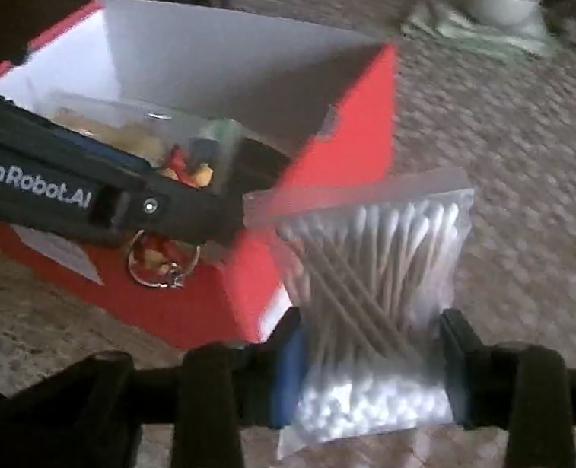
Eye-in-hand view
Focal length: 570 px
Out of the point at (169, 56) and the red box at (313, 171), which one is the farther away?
The point at (169, 56)
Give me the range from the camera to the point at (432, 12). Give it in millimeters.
Approx. 597 mm
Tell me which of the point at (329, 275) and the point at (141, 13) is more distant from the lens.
The point at (141, 13)
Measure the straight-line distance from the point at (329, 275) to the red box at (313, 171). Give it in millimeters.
Approx. 151 mm
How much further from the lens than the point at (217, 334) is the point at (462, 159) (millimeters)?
Approx. 147 mm
